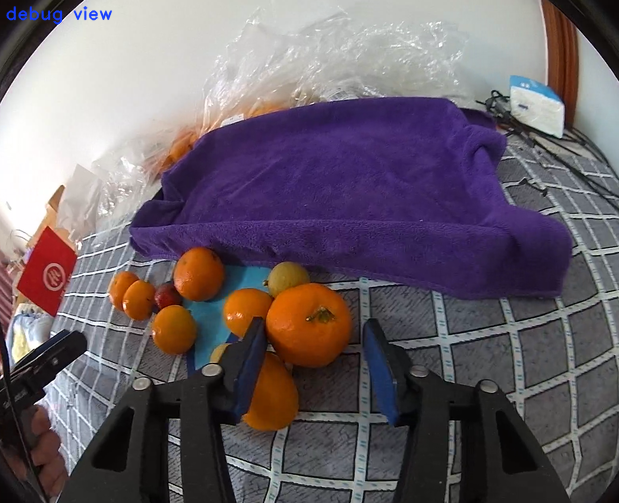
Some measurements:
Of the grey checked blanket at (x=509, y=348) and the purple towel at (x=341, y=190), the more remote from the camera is the purple towel.
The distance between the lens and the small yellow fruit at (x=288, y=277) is 13.3 centimeters.
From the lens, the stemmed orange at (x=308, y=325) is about 9.9 centimeters away.
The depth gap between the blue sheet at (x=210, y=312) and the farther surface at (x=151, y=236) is 2.9 centimeters.
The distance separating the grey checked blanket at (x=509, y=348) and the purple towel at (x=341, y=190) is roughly 16.3 centimeters.
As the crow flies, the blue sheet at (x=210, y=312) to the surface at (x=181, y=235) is 6.4 centimeters.
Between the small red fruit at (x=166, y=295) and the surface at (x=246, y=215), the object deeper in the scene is the surface at (x=246, y=215).
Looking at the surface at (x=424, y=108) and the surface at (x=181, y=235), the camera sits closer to the surface at (x=181, y=235).
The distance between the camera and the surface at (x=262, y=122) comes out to 28.5 centimeters.
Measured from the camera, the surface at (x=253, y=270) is 17.1 centimeters away.
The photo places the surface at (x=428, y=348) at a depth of 10.6 centimeters.
